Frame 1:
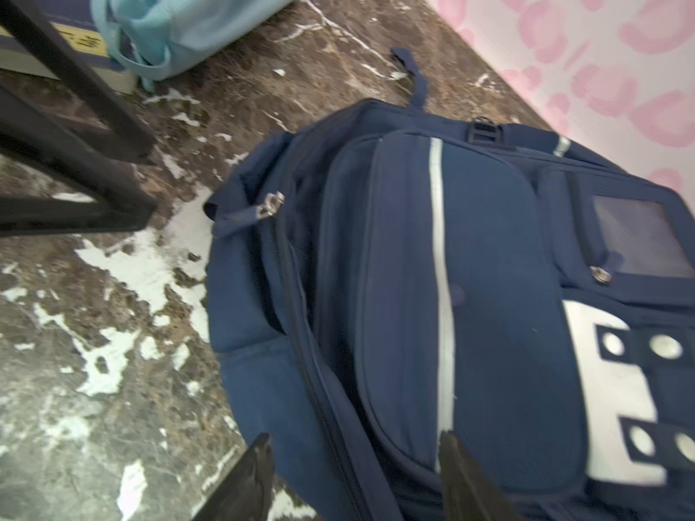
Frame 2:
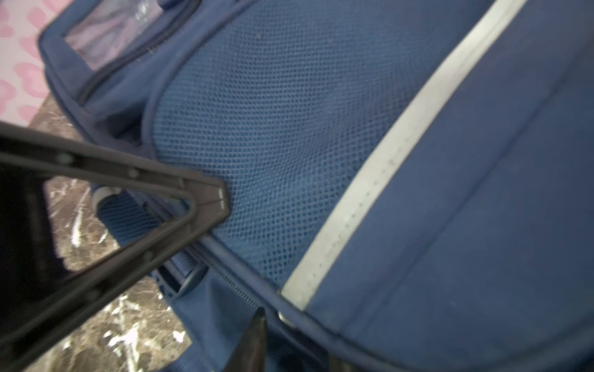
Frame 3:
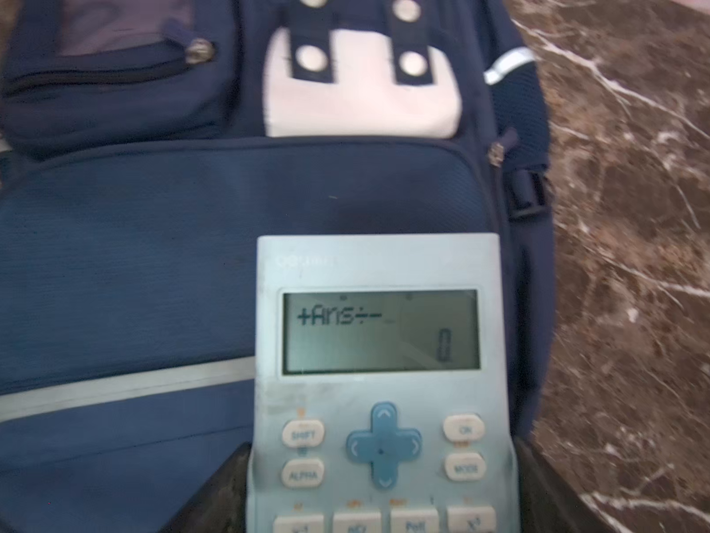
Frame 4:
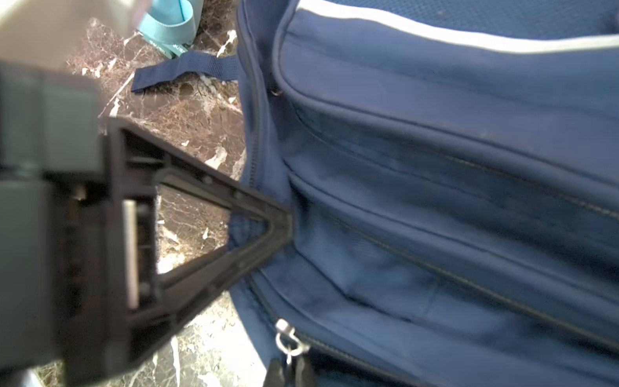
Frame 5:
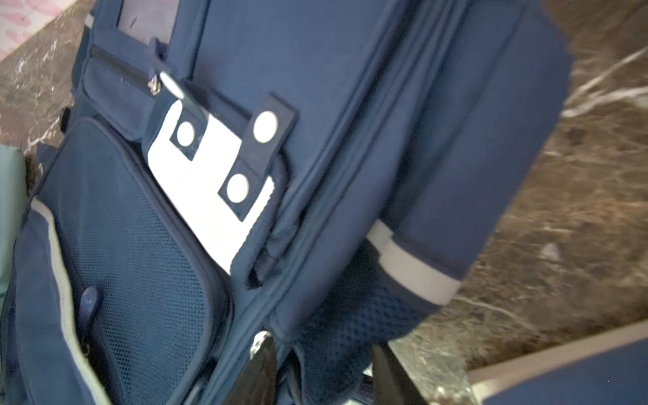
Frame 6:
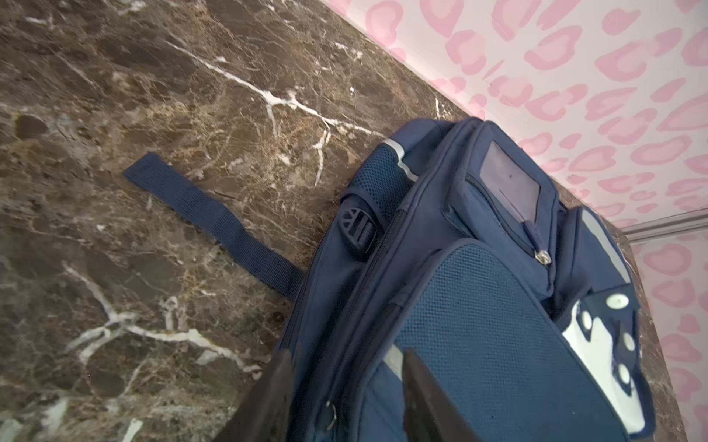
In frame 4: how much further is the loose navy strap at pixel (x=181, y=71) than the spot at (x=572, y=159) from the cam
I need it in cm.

approximately 14.1 cm

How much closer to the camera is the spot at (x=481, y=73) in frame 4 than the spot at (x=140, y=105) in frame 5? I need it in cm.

5.6 cm

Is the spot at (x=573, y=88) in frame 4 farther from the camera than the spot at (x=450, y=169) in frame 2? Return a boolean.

true

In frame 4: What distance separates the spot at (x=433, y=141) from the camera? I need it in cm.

approximately 10.7 cm

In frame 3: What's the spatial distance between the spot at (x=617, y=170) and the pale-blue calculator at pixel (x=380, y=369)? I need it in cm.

approximately 31.4 cm

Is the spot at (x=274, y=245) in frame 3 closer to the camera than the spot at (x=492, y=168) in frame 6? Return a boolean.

true

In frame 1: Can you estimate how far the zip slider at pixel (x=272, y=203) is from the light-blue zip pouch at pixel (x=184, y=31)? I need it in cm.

approximately 17.7 cm

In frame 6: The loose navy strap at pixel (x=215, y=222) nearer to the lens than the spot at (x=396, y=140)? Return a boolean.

true

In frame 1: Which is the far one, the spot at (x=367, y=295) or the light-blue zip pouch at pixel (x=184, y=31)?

the light-blue zip pouch at pixel (x=184, y=31)

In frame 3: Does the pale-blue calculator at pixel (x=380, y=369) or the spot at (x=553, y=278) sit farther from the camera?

the spot at (x=553, y=278)

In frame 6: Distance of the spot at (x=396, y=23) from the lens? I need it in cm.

approximately 39.1 cm

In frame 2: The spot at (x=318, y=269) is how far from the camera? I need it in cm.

approximately 6.7 cm

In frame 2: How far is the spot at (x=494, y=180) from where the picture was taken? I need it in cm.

approximately 5.8 cm

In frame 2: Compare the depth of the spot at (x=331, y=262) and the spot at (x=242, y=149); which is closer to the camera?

the spot at (x=331, y=262)

